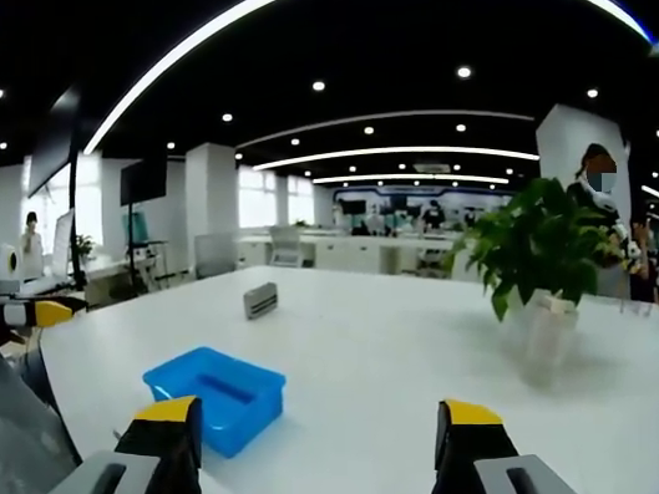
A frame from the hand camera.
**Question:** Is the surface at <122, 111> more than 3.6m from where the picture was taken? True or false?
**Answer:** false

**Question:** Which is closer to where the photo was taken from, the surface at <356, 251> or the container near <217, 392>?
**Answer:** The container near <217, 392>, by the look of it.

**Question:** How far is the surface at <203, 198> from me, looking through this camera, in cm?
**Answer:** About 386.8cm.

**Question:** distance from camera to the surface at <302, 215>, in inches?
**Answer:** Its depth is about 223.1in.

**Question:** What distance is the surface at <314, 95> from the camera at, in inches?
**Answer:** Estimated at 120.3in.

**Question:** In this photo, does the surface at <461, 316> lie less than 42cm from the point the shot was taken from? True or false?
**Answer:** false

